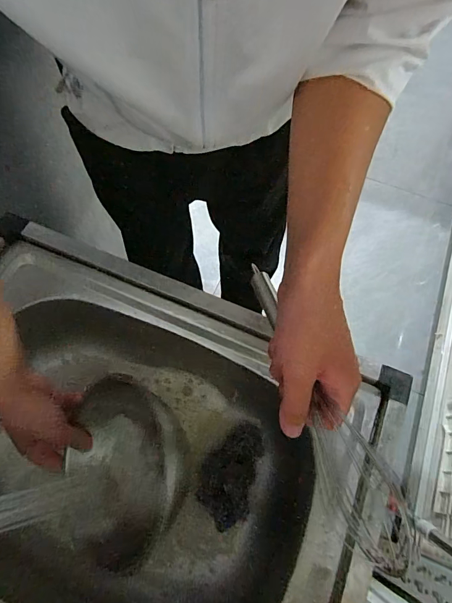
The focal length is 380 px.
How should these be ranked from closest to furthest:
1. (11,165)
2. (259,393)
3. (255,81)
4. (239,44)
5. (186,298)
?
(239,44)
(255,81)
(186,298)
(259,393)
(11,165)

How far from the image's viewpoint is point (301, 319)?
26.7cm

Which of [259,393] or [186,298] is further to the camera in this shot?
[259,393]

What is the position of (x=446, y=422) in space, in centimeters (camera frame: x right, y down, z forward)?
(59.1, 32.4, 101.2)

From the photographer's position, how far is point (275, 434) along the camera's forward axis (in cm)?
53.2

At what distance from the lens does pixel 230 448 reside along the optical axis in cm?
52.9

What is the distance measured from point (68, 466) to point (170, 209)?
1.623ft

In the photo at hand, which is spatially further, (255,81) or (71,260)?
(71,260)

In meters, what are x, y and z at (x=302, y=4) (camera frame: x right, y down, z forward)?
(0.047, -0.181, 0.230)

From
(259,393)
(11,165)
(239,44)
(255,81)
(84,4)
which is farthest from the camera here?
(11,165)

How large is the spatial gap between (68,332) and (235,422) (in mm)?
293

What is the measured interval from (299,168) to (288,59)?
0.079 metres

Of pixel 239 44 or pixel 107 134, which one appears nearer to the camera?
pixel 239 44

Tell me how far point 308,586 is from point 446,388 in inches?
34.24

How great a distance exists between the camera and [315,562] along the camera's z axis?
392mm

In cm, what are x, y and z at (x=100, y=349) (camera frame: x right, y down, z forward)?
(-19.8, 7.5, 59.3)

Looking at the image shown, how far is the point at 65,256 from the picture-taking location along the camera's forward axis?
19.74 inches

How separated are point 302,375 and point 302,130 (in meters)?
0.203

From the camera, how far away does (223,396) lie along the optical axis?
56.7 cm

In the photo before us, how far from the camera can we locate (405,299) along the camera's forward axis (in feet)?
4.913

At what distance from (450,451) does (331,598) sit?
75.5 cm

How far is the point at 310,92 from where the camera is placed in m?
0.313

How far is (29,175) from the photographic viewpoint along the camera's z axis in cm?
70.4
